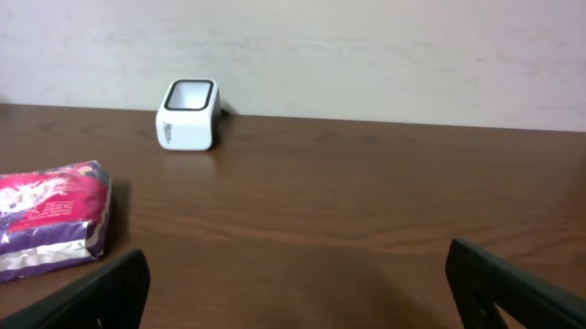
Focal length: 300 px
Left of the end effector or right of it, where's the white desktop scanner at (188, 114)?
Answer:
That's left.
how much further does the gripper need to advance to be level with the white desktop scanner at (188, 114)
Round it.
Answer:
Around 38 cm to go.
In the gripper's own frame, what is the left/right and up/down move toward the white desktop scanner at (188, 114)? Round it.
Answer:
You'd move 16 cm left and 5 cm down.
